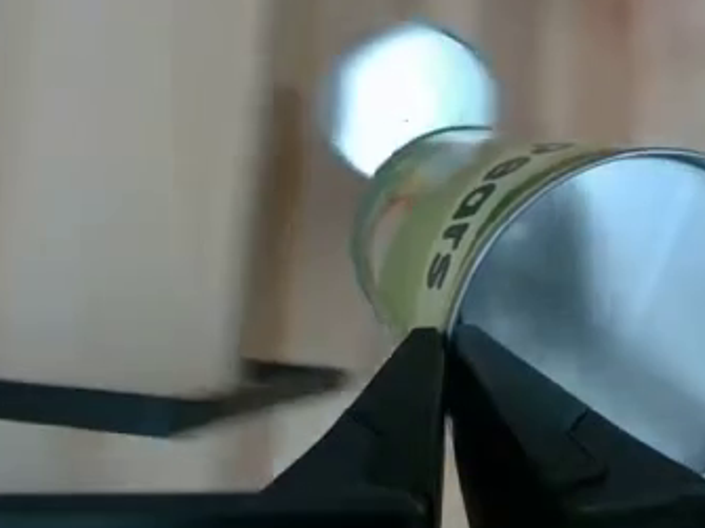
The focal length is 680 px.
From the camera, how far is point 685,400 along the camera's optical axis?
0.129 metres

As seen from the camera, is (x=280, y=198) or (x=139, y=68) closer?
(x=139, y=68)

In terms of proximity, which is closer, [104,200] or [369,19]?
[104,200]

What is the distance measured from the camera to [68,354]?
0.758 feet

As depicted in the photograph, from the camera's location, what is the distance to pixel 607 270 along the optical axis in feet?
0.410

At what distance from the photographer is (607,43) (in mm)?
344

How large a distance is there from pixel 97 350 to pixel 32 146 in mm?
77

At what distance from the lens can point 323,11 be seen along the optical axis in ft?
1.256

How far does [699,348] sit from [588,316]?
0.90 inches

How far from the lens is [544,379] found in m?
0.083

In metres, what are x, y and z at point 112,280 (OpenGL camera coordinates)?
(-0.080, -0.005, -0.230)

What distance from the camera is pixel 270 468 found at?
0.364 metres

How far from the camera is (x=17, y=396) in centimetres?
20.5

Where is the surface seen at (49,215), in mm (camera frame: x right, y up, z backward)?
(-104, 17, -239)

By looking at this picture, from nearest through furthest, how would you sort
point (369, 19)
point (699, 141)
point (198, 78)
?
1. point (198, 78)
2. point (699, 141)
3. point (369, 19)

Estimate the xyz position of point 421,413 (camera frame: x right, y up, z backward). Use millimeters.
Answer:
(8, -16, -74)

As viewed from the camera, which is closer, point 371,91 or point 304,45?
point 371,91

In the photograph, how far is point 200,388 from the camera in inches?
8.62

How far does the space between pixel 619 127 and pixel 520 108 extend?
0.051 metres

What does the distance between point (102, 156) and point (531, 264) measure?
16.8 centimetres

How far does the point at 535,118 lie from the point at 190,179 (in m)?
0.198

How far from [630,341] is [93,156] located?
0.612 feet

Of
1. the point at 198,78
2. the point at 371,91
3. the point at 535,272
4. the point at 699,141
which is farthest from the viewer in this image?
the point at 699,141
